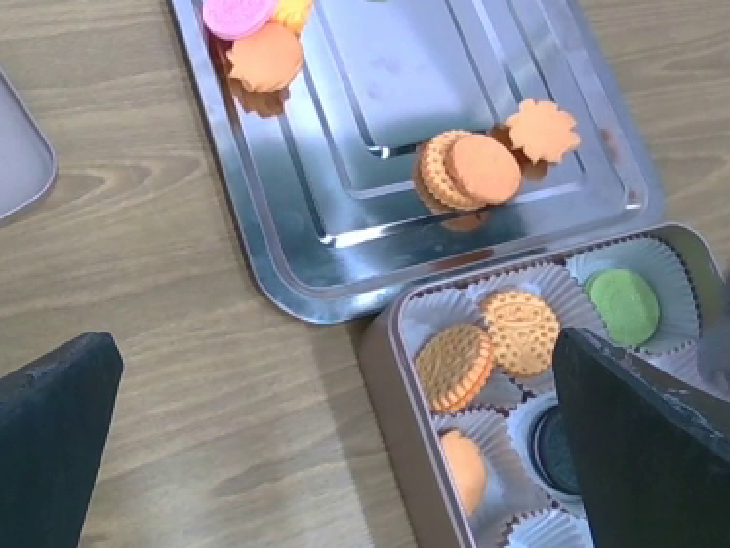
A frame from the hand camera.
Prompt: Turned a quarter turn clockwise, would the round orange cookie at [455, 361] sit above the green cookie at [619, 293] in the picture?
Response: yes

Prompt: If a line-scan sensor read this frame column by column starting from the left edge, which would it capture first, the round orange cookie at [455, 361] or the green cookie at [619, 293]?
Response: the round orange cookie

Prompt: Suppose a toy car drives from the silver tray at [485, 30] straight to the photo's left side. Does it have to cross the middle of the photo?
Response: yes

